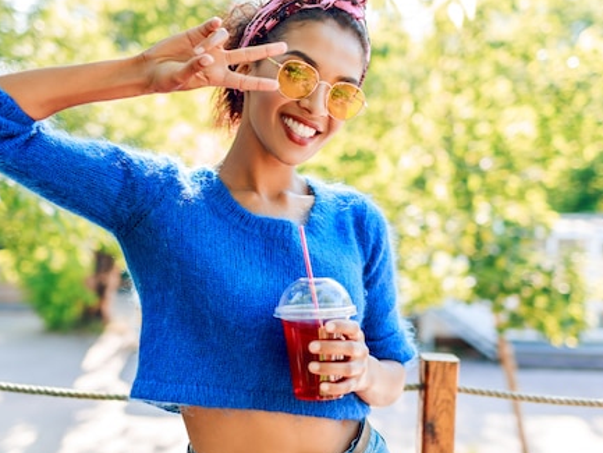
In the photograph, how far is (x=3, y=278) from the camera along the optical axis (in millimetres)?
5678

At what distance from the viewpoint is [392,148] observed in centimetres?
566

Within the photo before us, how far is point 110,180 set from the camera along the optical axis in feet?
4.22

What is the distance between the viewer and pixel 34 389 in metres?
2.05

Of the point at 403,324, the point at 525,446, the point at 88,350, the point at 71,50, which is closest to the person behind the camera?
the point at 403,324

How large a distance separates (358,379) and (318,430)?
15 cm

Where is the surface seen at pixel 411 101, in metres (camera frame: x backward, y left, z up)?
(-5.75, -0.85, 0.97)

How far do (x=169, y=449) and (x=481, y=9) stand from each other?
15.8ft

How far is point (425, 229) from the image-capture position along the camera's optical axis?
5612mm

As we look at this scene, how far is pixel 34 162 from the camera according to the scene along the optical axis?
122cm

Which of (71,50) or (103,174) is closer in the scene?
(103,174)

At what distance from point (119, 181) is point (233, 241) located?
0.23 m

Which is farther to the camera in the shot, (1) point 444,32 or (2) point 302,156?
(1) point 444,32

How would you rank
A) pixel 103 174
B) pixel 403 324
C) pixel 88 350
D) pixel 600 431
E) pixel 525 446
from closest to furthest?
pixel 103 174
pixel 403 324
pixel 525 446
pixel 600 431
pixel 88 350

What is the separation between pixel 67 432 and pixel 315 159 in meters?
3.98

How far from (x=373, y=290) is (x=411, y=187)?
14.0 ft

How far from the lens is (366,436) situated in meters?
1.50

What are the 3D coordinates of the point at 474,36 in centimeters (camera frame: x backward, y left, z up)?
(-575, -132, 145)

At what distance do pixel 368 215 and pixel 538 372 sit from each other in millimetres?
9948

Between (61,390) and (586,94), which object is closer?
(61,390)

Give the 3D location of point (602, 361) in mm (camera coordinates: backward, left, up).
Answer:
(-10827, -4300, -1936)

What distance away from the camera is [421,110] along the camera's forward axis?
5.70 meters

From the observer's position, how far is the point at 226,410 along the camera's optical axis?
1.35 m
